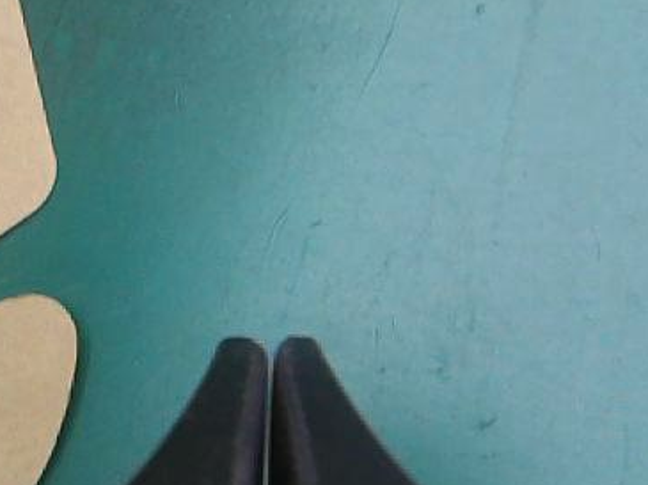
**Question:** How far off is the spot at x=597, y=214 from whoever took this picture in meters?
**Answer:** 0.330 metres

**Question:** How far off is the spot at x=499, y=457 from whoever took this picture in meters?
**Answer:** 0.315 metres

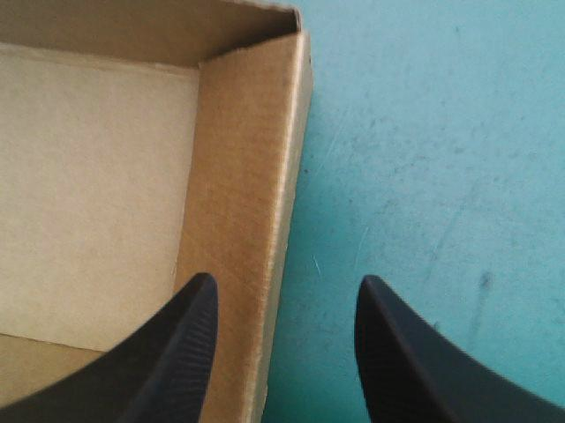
**Question:** How far off is the spot at x=457, y=285 from whoever took this picture in meters?
**Answer:** 0.250 metres

**Question:** How far off is the spot at x=24, y=346 from whoever took this picture in meters?
**Answer:** 0.258 metres

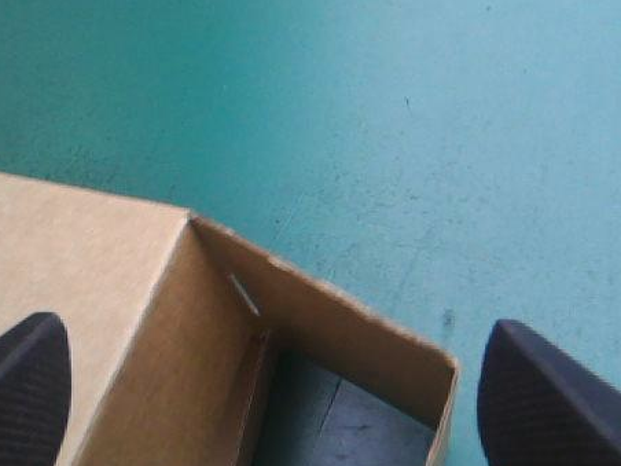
**Question:** How far off is the spot at x=285, y=450 from whoever took this picture in meters?
**Answer:** 0.388 metres

**Question:** How far off is the spot at x=315, y=413 from whoever took this picture in meters?
**Answer:** 0.393 metres

